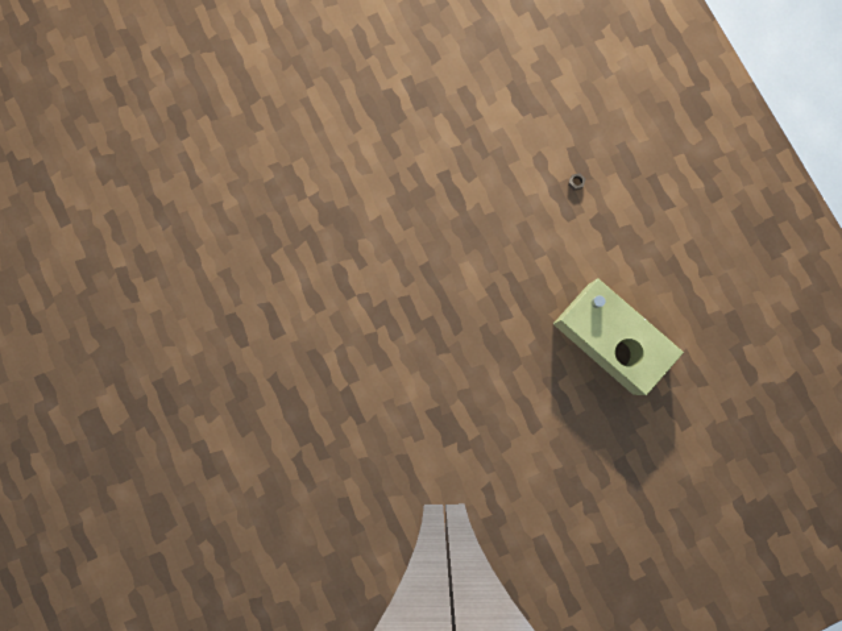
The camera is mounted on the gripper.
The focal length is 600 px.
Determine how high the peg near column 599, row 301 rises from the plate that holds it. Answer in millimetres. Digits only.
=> 10
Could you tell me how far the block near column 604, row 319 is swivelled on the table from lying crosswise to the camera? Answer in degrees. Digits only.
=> 42
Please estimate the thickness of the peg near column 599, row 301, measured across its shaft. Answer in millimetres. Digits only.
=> 9
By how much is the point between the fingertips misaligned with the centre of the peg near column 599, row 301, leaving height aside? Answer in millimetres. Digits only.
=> 164
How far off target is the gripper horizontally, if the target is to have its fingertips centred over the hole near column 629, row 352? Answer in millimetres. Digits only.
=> 166
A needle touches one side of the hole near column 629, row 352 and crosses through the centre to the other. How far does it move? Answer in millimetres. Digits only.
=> 23
